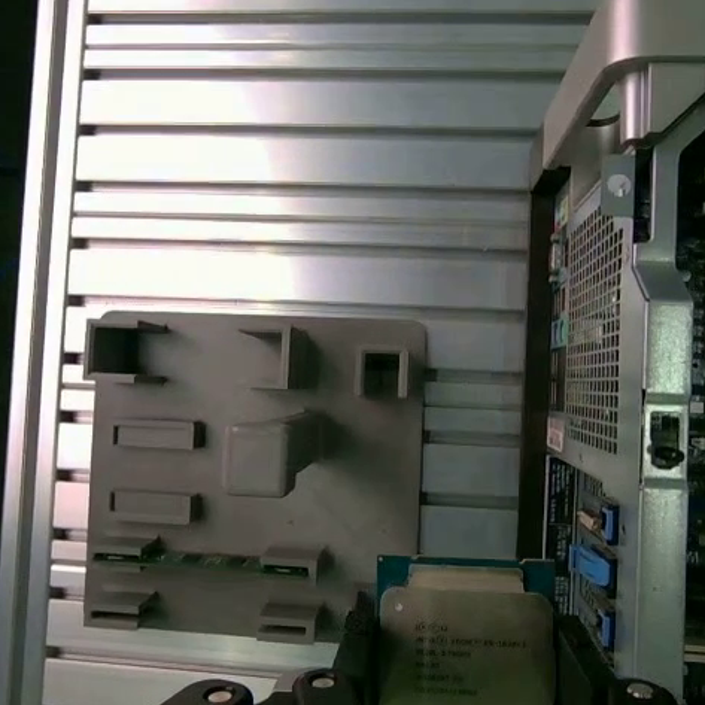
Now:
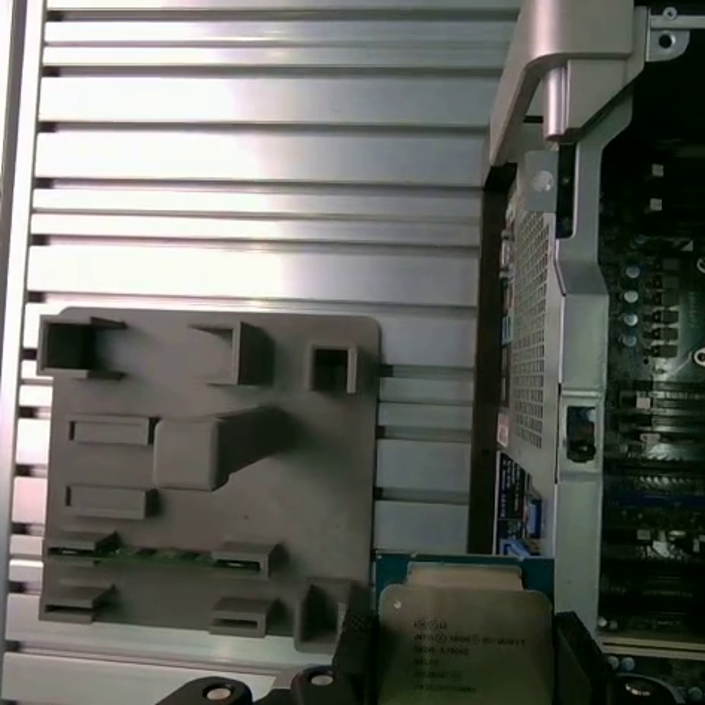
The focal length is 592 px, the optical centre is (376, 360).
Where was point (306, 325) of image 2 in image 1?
[355, 329]
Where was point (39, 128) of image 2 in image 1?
[79, 131]
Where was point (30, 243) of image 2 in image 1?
[71, 247]
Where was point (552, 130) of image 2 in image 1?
[630, 134]
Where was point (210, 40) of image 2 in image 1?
[253, 43]
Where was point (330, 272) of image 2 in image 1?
[374, 275]
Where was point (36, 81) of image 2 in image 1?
[77, 84]
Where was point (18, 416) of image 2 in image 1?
[59, 420]
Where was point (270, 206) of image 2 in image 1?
[314, 209]
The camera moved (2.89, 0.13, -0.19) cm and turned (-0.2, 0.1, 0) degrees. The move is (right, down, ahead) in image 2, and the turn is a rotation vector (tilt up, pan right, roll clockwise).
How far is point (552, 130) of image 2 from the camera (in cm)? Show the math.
Same point in image 1: (630, 134)
Lens distortion: small
With the camera's turn undone = (630, 134) rotated by (0.2, -0.1, 0) degrees = (629, 132)
Disparity in x = 629 - 552 = 77 px
Pixels from centre = 629 - 376 = 253 px
Depth = (focal length × move right - pixels from centre × move ahead) / disparity = (592 × 2.89 - 253 × (-0.19)) / 77 = (1710.88 - (-48.07)) / 77 = 1758.95 / 77 = 22.8 cm
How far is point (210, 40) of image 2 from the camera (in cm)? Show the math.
Same point in image 1: (253, 43)
Lens distortion: small
With the camera's turn undone = (253, 43) rotated by (0.2, -0.1, 0) degrees = (252, 40)
Disparity in x = 252 - 210 = 42 px
Pixels from centre = 252 - 376 = -124 px
Depth = (focal length × move right - pixels from centre × move ahead) / disparity = (592 × 2.89 - (-124) × (-0.19)) / 42 = (1710.88 - 23.56) / 42 = 1687.32 / 42 = 40.2 cm
